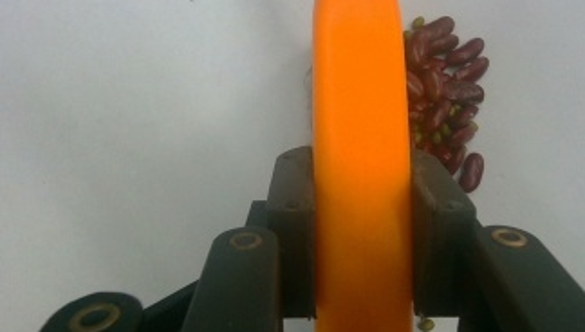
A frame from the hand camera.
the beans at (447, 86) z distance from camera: 5.9 inches
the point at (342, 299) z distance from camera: 3.3 inches
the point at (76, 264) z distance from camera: 6.3 inches
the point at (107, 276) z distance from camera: 6.2 inches
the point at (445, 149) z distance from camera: 5.8 inches
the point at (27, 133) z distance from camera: 6.6 inches
